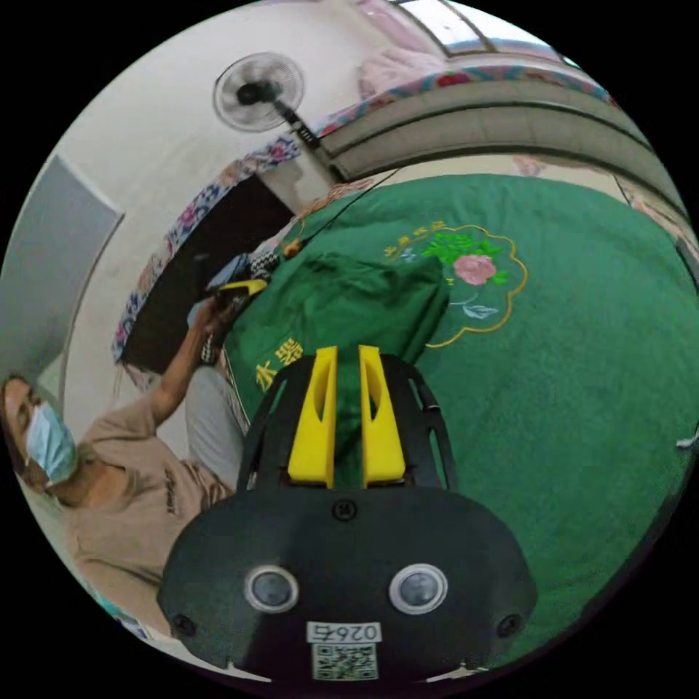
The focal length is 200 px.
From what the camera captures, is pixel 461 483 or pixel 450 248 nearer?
pixel 461 483

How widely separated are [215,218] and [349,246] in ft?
4.26

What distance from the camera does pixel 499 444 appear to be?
190 millimetres

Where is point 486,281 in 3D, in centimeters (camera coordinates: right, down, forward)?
(24.0, -12.6, 29.1)

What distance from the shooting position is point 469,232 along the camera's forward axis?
355mm

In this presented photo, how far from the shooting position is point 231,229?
4.079 feet

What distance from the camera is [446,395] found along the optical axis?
0.26 m

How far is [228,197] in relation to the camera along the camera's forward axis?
1117 millimetres

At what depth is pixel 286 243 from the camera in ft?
3.55

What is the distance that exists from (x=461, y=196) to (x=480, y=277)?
0.32 metres

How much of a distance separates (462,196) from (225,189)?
1.62 m

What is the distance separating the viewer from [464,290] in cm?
31.2

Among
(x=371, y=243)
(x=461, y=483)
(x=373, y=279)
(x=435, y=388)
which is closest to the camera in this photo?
(x=461, y=483)

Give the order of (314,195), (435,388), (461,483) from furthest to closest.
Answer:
(314,195) → (435,388) → (461,483)

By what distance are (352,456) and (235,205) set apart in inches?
70.32

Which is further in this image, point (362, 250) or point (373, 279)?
point (362, 250)

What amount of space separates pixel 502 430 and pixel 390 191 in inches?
33.50

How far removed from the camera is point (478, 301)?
289 mm

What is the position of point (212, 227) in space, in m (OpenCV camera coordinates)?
(-1.010, -0.950, 1.154)

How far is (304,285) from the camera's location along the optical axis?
54.8 cm

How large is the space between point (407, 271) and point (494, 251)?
7.68 inches

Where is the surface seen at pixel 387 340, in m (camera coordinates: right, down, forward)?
(0.062, -0.022, 0.304)

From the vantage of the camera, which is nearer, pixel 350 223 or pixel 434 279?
pixel 434 279
